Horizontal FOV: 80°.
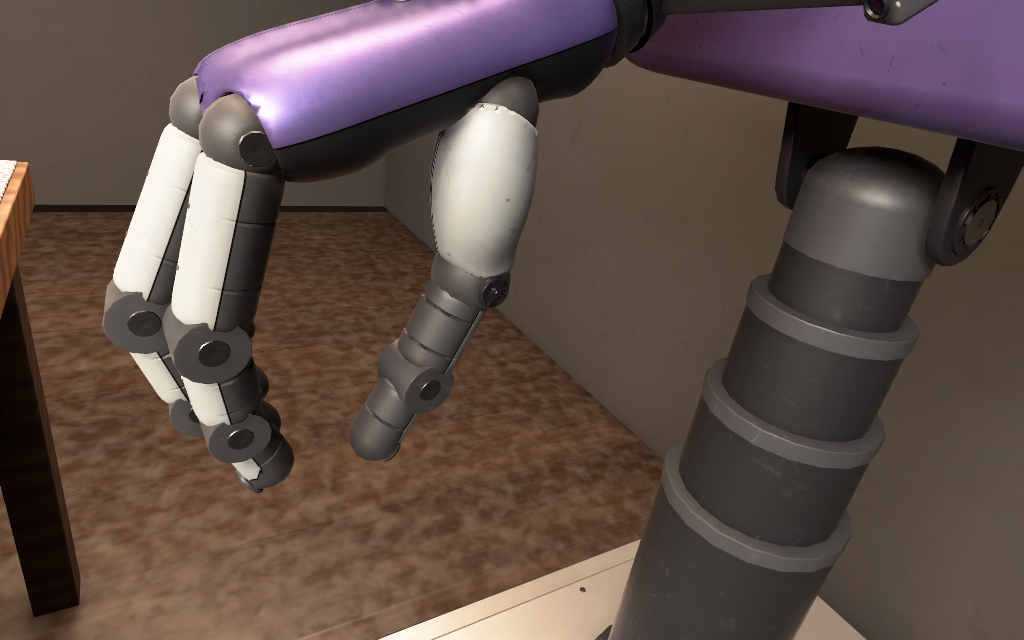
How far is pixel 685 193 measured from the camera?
4.836 ft

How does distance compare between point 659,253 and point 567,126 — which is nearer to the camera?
point 659,253

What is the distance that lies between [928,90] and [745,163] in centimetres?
107.3

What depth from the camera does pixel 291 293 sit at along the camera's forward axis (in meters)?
2.151

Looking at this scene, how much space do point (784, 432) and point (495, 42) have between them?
390 mm

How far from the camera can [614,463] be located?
1.574 metres

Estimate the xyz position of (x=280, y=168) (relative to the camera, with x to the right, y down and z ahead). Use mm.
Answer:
(-82, -54, 216)

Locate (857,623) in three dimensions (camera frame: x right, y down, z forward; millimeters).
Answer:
(682, 599, 1200)

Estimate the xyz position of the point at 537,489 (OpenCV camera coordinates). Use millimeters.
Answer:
(60, 400, 1436)

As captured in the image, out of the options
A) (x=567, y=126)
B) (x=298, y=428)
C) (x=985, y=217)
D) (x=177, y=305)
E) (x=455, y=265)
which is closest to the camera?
(x=177, y=305)

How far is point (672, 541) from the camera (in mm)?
570

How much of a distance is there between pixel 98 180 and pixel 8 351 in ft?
7.195

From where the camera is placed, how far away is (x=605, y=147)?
67.17 inches

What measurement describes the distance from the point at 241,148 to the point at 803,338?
0.407m

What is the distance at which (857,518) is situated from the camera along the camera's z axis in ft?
3.873

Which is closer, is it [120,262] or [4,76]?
[120,262]

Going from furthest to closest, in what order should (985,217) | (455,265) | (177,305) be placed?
(985,217)
(455,265)
(177,305)

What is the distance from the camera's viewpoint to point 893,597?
3.724 ft

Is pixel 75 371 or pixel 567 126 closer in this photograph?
pixel 75 371

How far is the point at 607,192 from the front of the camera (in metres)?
1.716

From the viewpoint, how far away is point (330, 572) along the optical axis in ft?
3.727

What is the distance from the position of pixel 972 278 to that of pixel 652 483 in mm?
823

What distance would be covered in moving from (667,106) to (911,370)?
0.814 metres
